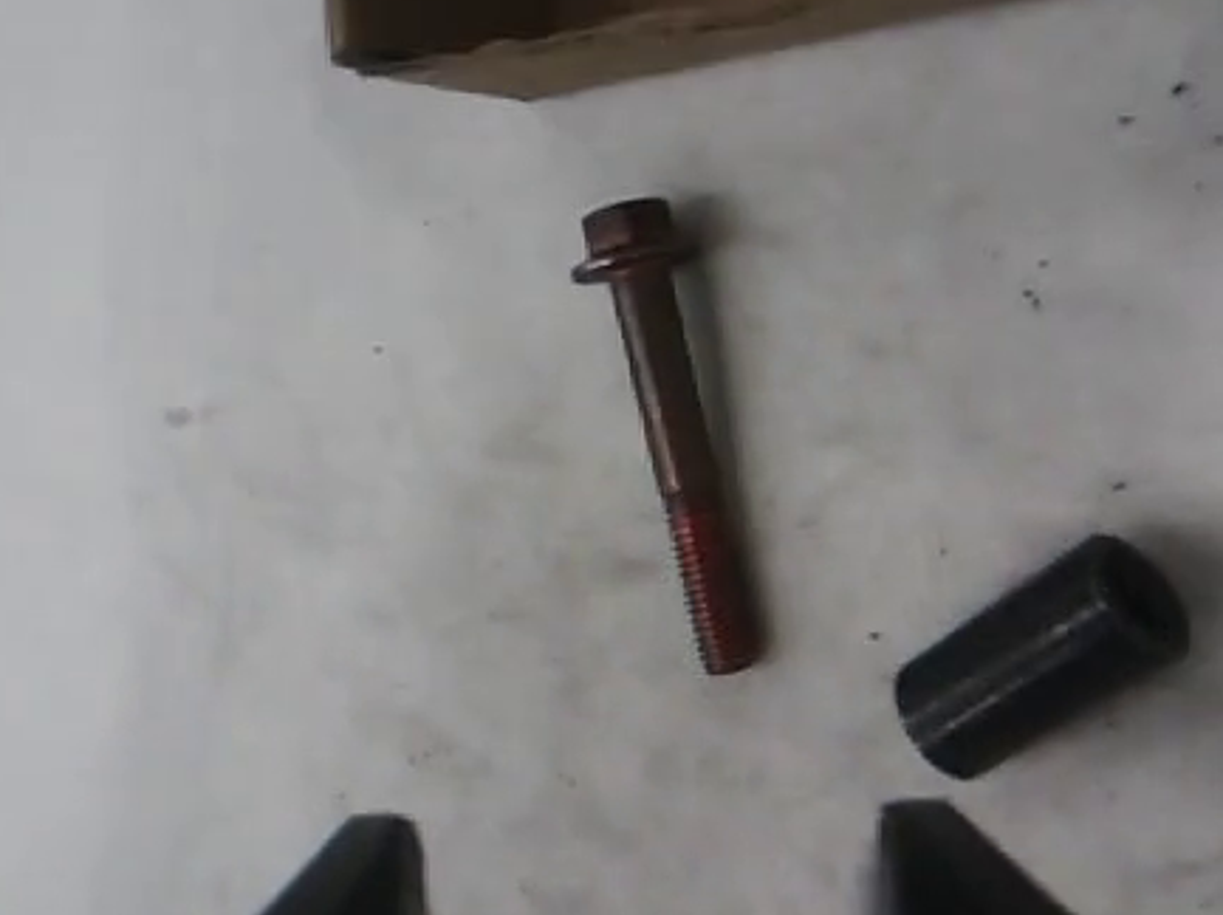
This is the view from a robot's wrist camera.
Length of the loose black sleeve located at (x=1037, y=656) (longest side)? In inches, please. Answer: 1.5 in
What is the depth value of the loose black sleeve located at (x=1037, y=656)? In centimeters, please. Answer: 16.7 cm
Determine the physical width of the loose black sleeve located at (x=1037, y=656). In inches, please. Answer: 0.7 in
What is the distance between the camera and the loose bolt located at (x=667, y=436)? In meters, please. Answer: 0.212 m
